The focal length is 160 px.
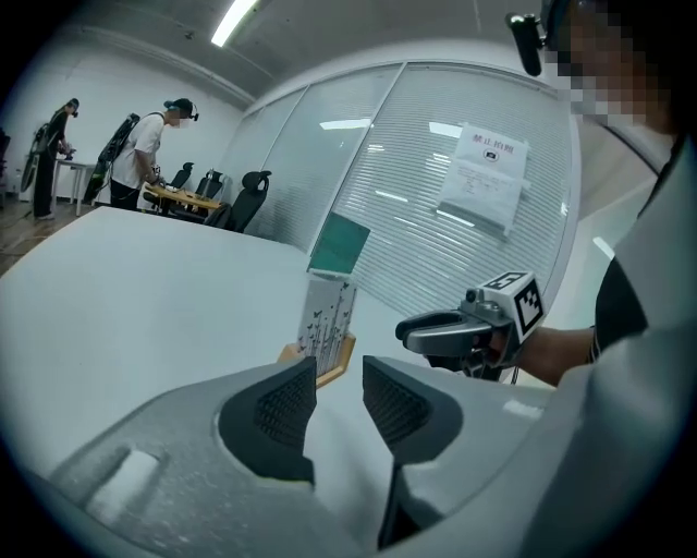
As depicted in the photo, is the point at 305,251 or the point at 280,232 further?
the point at 280,232

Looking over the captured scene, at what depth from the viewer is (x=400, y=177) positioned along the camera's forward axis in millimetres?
709

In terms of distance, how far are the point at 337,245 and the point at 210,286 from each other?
438 mm

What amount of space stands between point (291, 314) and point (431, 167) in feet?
2.729

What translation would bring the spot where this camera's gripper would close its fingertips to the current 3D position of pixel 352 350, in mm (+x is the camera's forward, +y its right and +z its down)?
(114, -1, 52)

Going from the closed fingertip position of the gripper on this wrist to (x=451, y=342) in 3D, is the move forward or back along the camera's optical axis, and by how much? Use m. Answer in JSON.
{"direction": "forward", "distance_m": 0.049}

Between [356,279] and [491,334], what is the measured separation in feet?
2.225

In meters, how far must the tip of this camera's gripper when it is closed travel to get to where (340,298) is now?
0.090

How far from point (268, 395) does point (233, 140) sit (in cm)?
416.5

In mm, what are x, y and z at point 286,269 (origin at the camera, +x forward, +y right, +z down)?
(567, -217, -26)

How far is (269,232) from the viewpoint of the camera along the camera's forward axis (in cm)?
126.4

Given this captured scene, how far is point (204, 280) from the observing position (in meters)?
0.282

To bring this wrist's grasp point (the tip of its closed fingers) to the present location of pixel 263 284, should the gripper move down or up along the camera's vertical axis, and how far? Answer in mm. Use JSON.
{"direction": "up", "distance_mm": 33}

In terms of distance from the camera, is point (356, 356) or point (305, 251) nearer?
point (356, 356)

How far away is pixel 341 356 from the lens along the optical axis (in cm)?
22.3

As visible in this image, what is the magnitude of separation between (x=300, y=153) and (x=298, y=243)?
0.781 metres

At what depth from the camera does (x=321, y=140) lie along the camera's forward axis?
996 mm

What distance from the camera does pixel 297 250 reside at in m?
0.970

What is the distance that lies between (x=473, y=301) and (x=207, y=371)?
1.168 feet

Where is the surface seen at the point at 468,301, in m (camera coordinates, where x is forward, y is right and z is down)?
(0.211, 0.180, 0.036)

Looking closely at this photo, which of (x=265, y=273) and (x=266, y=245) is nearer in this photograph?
(x=265, y=273)

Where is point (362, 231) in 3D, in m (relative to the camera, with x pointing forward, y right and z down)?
(0.619, 0.056, -0.176)

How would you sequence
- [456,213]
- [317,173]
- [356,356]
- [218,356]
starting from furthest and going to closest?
[317,173], [456,213], [356,356], [218,356]

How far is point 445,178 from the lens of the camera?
58.8cm

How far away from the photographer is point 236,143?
210.1cm

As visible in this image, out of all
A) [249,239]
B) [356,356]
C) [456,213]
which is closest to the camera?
[356,356]

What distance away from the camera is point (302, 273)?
603 millimetres
